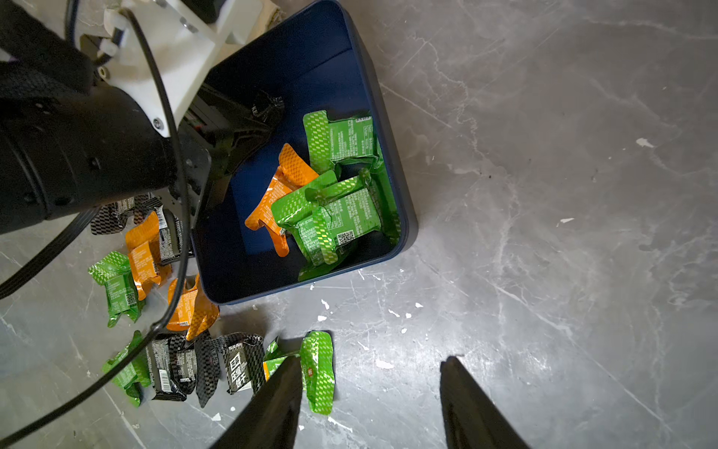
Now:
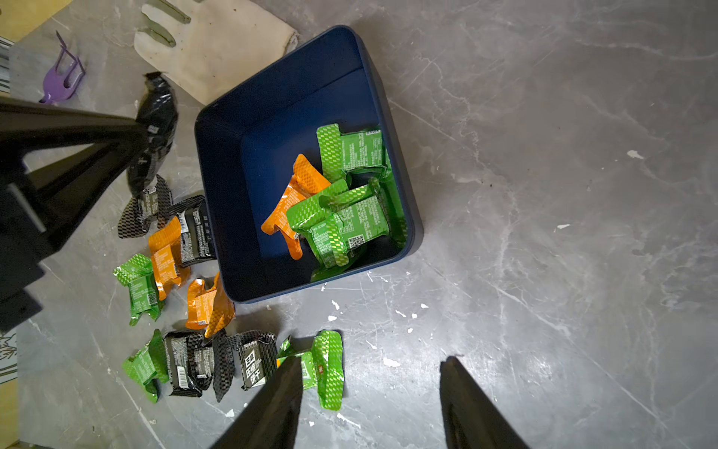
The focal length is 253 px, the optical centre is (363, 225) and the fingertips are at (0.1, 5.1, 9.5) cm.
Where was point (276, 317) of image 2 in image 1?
[262, 317]
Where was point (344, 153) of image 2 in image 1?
[333, 142]
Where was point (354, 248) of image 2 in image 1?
[344, 245]
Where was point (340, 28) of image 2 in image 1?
[325, 3]
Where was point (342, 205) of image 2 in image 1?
[331, 198]
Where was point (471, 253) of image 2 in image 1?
[468, 250]
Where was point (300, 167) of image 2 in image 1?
[286, 157]
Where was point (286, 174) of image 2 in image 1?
[271, 165]
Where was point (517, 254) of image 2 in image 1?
[517, 250]
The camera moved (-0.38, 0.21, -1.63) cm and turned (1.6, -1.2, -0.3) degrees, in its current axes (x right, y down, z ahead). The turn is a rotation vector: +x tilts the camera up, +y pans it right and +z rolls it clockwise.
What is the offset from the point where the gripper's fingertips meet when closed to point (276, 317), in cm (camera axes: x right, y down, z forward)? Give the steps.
In image 1: (262, 317)
Lens distortion: small
Without the rotation = (262, 317) rotated by (-1.6, 1.2, 0.3) degrees = (267, 324)
Shift in x = 267 − 276 = -9 px, too small to triangulate
Depth ≈ 28.8 cm
Right of the camera ≈ -10.0 cm
Down from the camera ≈ 9.8 cm
Offset = (right, down, depth) − fingertips = (-10.0, 9.8, 28.8) − (0.1, 5.1, 9.5) = (-10.1, 4.7, 19.3) cm
Would the fingertips close on that exact spot? no
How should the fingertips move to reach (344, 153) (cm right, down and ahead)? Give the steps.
In image 1: (333, 142)
Lens distortion: small
Without the rotation = (333, 142) rotated by (-1.6, 1.2, 0.3) degrees = (339, 150)
Shift in x = 339 − 344 = -5 px, too small to triangulate
Depth ≈ 24.7 cm
Right of the camera ≈ -1.8 cm
Down from the camera ≈ -6.6 cm
Offset = (right, down, depth) − fingertips = (-1.8, -6.6, 24.7) − (0.1, 5.1, 9.5) = (-1.9, -11.7, 15.2) cm
Would the fingertips close on that exact spot? no
